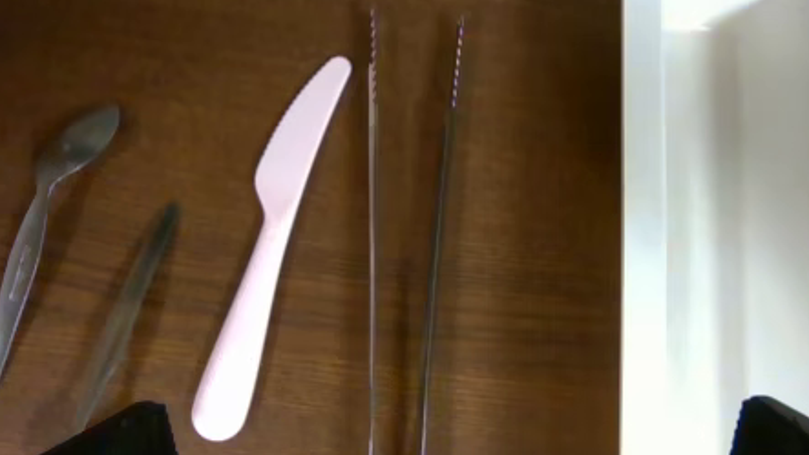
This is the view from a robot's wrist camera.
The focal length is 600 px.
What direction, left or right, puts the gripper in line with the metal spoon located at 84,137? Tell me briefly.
Left.
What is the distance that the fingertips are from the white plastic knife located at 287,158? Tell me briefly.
That's about 19.3 cm.
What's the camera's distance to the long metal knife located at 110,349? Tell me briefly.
Roughly 24.2 cm.
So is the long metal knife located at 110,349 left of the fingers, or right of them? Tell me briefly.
Left!
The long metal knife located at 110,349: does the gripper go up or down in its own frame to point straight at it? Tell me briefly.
Move down.
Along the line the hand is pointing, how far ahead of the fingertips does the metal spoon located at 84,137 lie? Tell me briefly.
Looks like 17.5 cm.
